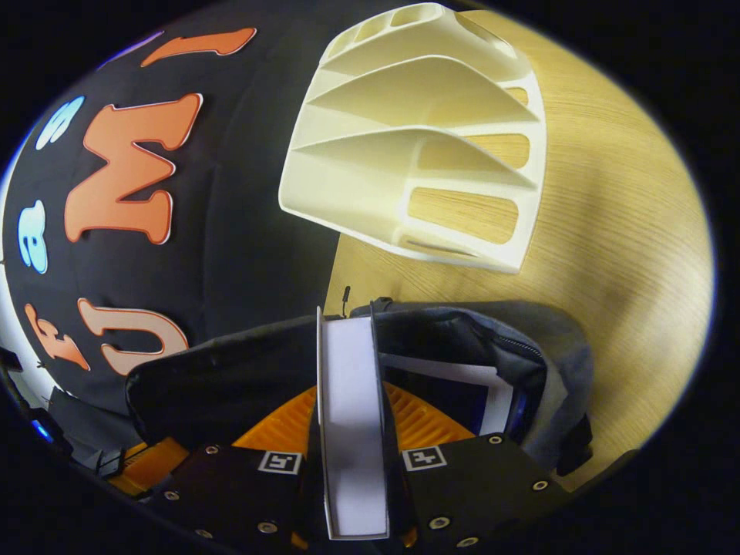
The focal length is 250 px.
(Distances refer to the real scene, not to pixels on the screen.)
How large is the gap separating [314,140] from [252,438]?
0.343 m

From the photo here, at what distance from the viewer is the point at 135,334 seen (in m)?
0.393

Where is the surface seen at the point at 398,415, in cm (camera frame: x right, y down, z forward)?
(1.5, 7.4, 10.0)

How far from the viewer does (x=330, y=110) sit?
255 mm

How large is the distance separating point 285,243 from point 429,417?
19.91 inches

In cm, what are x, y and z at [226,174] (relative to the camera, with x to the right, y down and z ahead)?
(-27.3, -23.3, 38.1)

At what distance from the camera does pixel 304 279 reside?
59.0cm

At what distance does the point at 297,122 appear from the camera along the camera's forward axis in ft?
0.823

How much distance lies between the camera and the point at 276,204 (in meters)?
0.468

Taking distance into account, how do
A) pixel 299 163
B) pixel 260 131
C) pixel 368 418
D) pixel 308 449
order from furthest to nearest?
pixel 260 131, pixel 299 163, pixel 368 418, pixel 308 449

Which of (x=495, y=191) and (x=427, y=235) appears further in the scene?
(x=427, y=235)

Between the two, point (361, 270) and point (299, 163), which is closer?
point (299, 163)

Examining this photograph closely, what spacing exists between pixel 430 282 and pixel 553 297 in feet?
0.545

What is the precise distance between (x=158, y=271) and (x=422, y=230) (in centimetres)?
52.6

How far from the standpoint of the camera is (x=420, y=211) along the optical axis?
32.3cm

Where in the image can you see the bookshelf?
(418, 139)

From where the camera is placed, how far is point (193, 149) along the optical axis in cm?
31.6

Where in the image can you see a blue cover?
(465, 386)

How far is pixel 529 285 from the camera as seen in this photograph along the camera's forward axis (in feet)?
0.630
